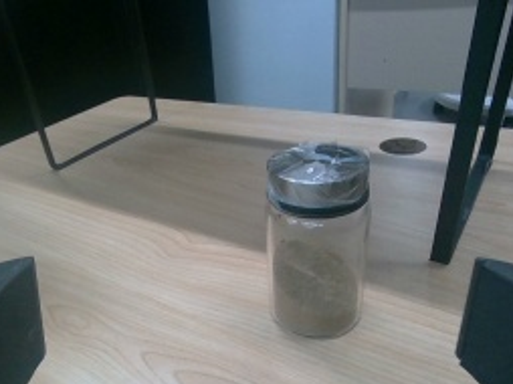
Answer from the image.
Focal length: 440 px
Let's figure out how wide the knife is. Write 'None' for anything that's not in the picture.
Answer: None
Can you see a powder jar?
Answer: Yes.
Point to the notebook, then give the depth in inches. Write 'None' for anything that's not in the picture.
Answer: None
